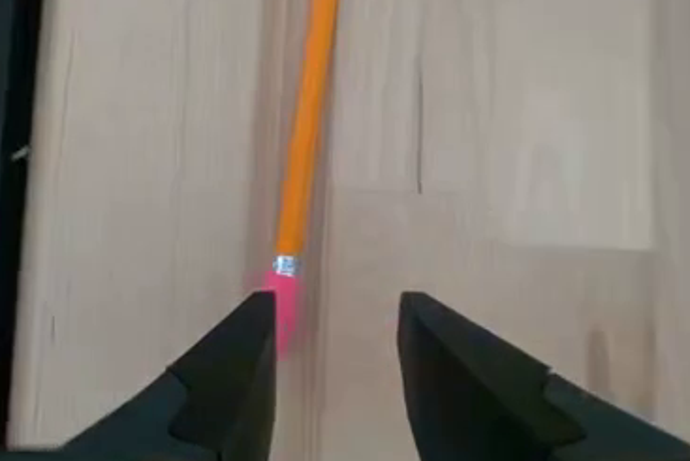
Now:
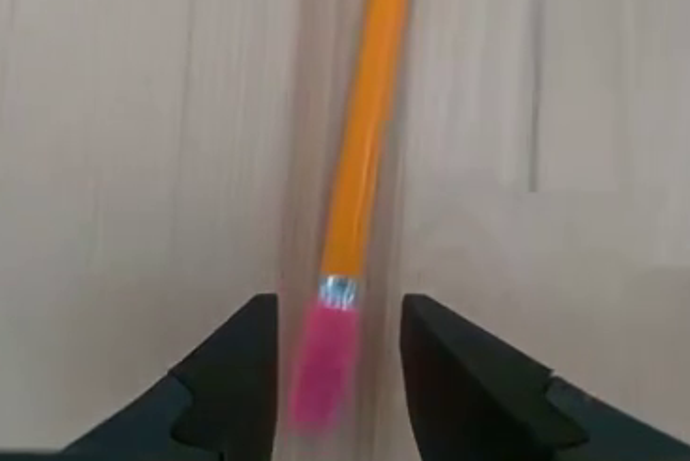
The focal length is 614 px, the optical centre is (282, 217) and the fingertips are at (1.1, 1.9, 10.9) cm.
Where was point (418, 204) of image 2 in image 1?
[341, 206]
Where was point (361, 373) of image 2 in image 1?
[304, 324]
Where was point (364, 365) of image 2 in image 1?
[306, 318]
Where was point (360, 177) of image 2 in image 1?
[300, 176]
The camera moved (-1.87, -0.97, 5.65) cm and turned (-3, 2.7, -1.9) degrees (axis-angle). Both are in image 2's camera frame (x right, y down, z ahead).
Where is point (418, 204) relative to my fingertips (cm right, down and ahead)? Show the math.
Same point in image 1: (341, 206)
Lens distortion: small
Corrected for the turn = (341, 206) rotated by (3, -2.7, 1.9) degrees = (313, 175)
Disparity in x = 313 - 418 = -105 px
Pixels from centre = 313 - 282 = 31 px
Depth = (focal length · move right - pixels from centre · move ahead) / disparity = (614 · (-1.87) - 31 · 5.65) / (-105) = (-1148.18 - 175.15) / (-105) = -1323.33 / (-105) = 12.6 cm
Right of the camera = (x - centre x) · depth / focal length = (418 - 282) · 12.6 / 614 = 2.8 cm
Down from the camera = (y - centre y) · depth / focal length = (204 - 217) · 12.6 / 614 = -0.3 cm
Offset = (right, down, depth) - fingertips = (2.8, -0.3, 12.6) - (1.1, 1.9, 10.9) = (1.7, -2.2, 1.7) cm
Between the fingers? no
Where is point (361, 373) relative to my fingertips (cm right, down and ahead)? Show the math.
Same point in image 1: (304, 324)
Lens distortion: small
Corrected for the turn = (304, 324) rotated by (3, -2.7, 1.9) degrees = (272, 291)
Disparity in x = 272 - 361 = -89 px
Pixels from centre = 272 - 282 = -10 px
Depth = (focal length · move right - pixels from centre · move ahead) / disparity = (614 · (-1.87) - (-10) · 5.65) / (-89) = (-1148.18 - (-56.5)) / (-89) = -1091.68 / (-89) = 12.3 cm
Right of the camera = (x - centre x) · depth / focal length = (361 - 282) · 12.3 / 614 = 1.6 cm
Down from the camera = (y - centre y) · depth / focal length = (373 - 217) · 12.3 / 614 = 3.1 cm
Offset = (right, down, depth) - fingertips = (1.6, 3.1, 12.3) - (1.1, 1.9, 10.9) = (0.5, 1.2, 1.4) cm
Between the fingers? maybe
